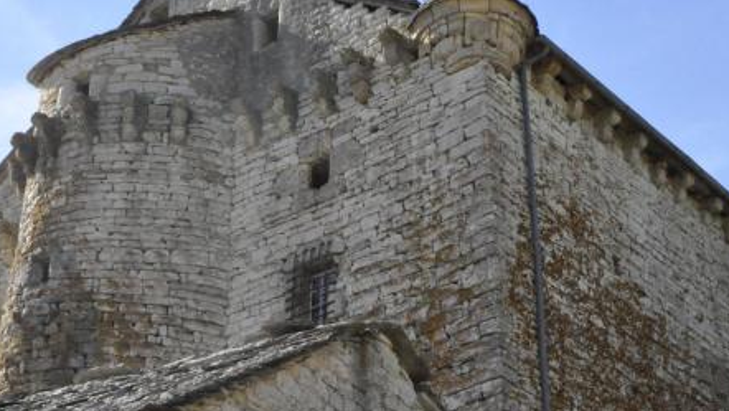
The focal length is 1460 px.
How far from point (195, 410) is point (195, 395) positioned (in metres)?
0.07

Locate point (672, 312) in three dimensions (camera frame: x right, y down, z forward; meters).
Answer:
(3.32, 1.16, 15.74)

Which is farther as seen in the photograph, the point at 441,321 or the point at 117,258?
the point at 117,258

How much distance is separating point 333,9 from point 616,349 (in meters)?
4.95

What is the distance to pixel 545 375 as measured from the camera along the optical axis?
12.8 m

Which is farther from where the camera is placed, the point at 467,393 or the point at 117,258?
the point at 117,258

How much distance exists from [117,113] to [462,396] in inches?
235

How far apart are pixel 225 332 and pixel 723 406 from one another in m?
5.51

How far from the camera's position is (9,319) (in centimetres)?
1542

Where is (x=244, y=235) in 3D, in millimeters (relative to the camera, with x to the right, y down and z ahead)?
(-1272, 316, 15549)

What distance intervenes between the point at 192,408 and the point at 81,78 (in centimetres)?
1059

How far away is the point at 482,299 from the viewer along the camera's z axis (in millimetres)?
12814

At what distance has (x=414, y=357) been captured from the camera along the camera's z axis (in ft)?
28.7

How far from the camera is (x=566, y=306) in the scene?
13.7 m

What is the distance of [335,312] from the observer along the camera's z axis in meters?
14.0

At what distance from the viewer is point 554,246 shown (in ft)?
45.8

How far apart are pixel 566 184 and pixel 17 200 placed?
696 centimetres

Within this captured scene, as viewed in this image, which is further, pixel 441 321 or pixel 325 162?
pixel 325 162

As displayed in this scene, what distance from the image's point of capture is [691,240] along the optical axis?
55.5ft

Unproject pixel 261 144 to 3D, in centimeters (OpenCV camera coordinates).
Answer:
(-113, -67, 1606)

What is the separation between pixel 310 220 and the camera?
48.9 ft
